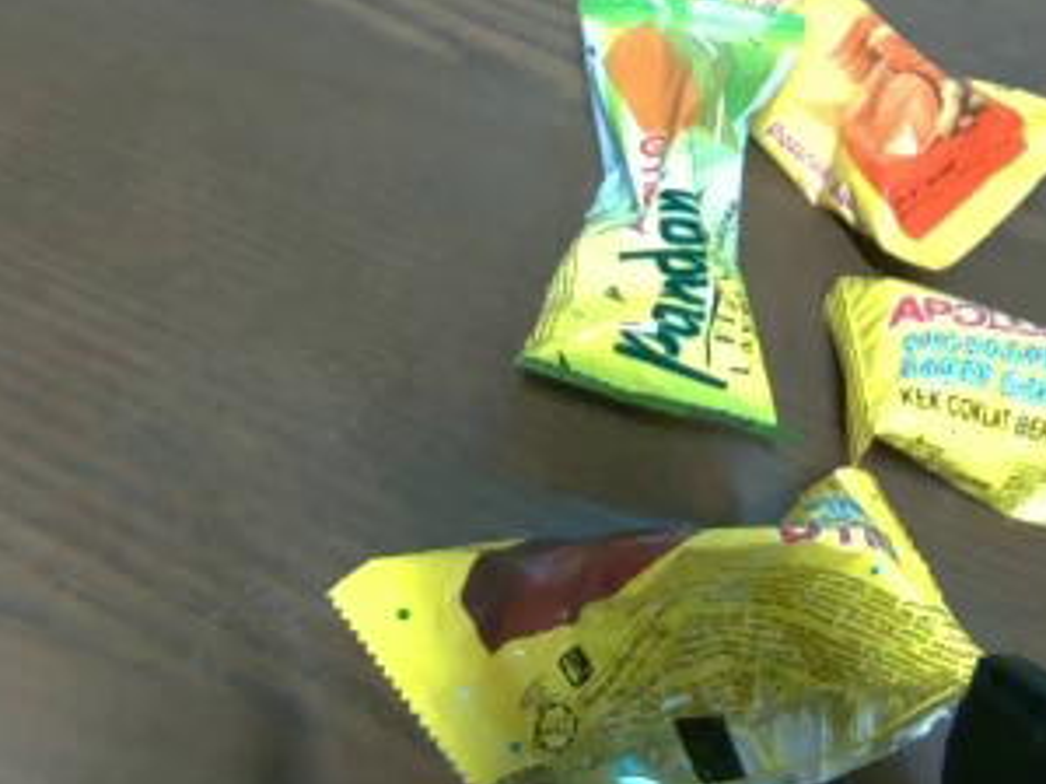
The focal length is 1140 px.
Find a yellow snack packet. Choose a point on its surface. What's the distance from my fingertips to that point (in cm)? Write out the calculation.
Where the fingertips would meet: at (409, 710), depth ≈ 9.5 cm
Yellow snack packet: at (666, 673), depth ≈ 18.1 cm
Forward = object depth - fingertip depth = 18.1 - 9.5 = 8.6 cm
Right of the fingertips ≈ 4.0 cm
Down from the fingertips ≈ 2.5 cm
Total distance = √(forward² + right² + down²) = √(8.6² + 4.0² + 2.5²) = 9.8 cm
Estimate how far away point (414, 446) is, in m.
0.24
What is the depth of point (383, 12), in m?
0.32
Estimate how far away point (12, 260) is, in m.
0.25
